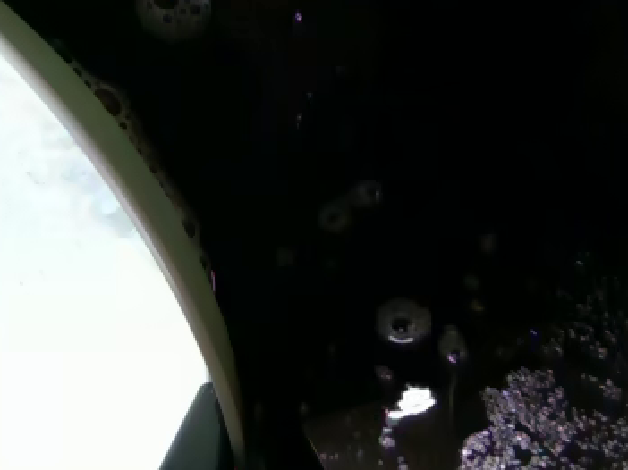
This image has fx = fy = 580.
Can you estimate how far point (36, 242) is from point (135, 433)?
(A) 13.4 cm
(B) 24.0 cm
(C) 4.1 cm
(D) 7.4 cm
C
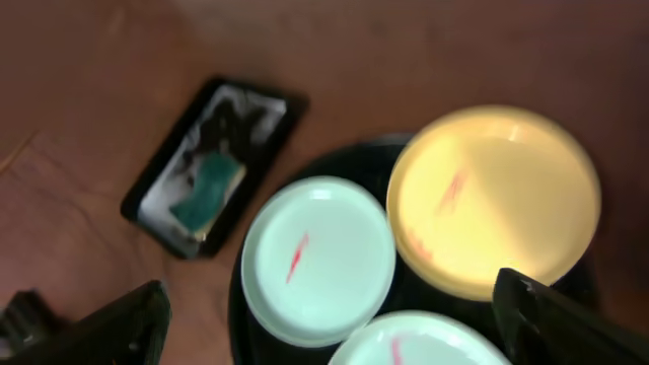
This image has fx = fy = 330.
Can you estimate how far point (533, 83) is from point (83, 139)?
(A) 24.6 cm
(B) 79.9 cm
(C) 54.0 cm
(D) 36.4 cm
B
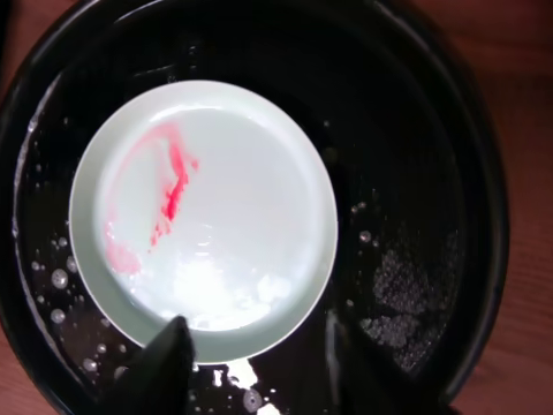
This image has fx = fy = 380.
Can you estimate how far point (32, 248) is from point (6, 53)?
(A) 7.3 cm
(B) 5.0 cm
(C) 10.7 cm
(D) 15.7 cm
D
